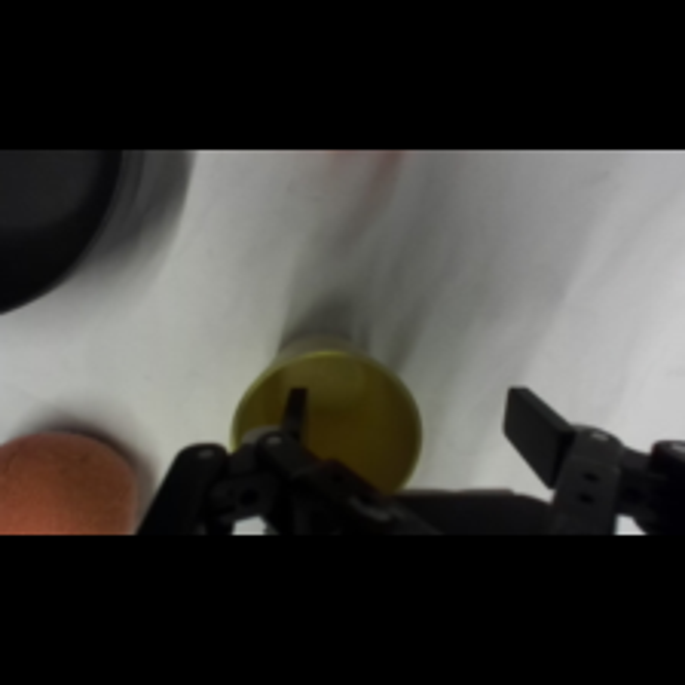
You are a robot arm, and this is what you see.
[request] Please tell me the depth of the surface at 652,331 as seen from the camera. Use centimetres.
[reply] I'd say 23.8 centimetres.
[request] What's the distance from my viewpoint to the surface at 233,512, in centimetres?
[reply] 9.6 centimetres, roughly.
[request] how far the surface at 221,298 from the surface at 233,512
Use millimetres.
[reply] Just about 143 millimetres.
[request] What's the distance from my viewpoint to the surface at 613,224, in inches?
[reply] I'd say 8.7 inches.
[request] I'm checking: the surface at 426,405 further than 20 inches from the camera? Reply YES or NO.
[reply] NO
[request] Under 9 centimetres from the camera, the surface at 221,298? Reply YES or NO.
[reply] NO
